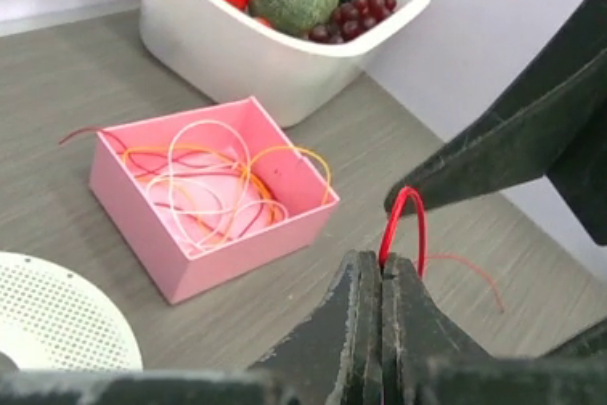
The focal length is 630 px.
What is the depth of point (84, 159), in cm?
59.8
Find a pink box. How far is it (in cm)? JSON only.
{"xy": [183, 269], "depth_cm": 50.2}
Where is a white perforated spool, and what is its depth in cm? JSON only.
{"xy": [18, 307], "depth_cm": 41.6}
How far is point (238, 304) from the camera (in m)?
0.571
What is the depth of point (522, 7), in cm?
81.3
